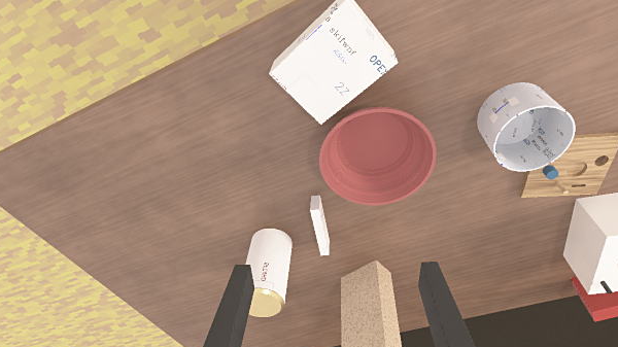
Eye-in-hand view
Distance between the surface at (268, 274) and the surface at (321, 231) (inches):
3.9
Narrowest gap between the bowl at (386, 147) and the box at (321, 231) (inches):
2.2
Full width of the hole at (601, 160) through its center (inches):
0.7
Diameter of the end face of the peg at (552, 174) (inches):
0.6
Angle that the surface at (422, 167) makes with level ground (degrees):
68
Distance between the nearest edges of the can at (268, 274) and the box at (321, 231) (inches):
1.9
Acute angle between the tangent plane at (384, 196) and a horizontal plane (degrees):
70
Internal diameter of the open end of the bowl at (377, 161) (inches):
5.1
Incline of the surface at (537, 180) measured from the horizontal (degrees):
0
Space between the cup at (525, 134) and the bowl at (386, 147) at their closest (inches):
2.4
